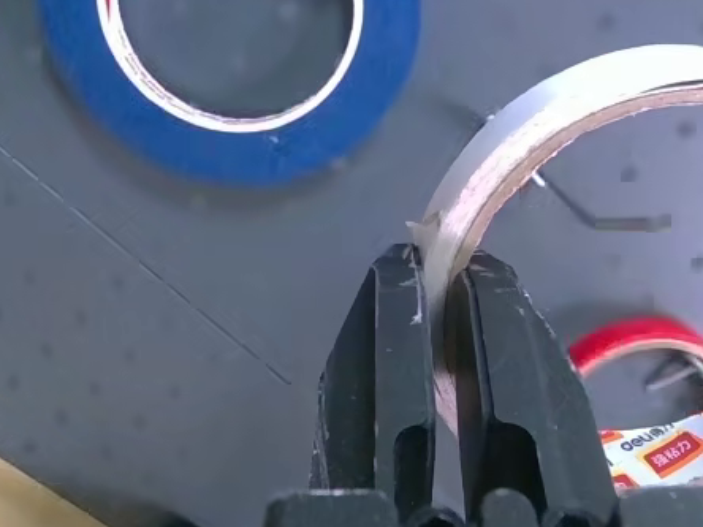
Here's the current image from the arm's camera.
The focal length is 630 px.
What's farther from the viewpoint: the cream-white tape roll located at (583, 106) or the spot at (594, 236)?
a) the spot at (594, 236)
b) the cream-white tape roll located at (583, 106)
a) the spot at (594, 236)
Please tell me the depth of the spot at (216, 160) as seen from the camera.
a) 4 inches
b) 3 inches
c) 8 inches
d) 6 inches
c) 8 inches
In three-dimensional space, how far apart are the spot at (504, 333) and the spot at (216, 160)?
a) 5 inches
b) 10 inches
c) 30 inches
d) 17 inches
a) 5 inches
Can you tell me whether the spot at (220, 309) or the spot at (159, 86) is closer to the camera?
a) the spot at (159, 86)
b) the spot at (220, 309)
a) the spot at (159, 86)
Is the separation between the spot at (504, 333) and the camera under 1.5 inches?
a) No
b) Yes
a) No
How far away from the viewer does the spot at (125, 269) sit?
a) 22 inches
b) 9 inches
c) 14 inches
b) 9 inches
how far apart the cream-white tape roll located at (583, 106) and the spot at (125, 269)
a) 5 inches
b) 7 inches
b) 7 inches
